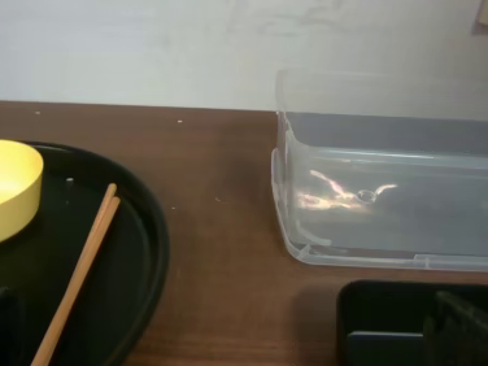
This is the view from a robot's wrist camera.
| the chopstick seen at (109,205) offset from gripper (L/R) | Left 104 millimetres |
| the shallow black tray seen at (31,262) depth along approach from the fingertips | 195 millimetres |
| the shallow black tray seen at (31,262) lateral displacement from the jaws | Left 153 millimetres |
| range to the chopstick seen at (109,205) | 385 millimetres |
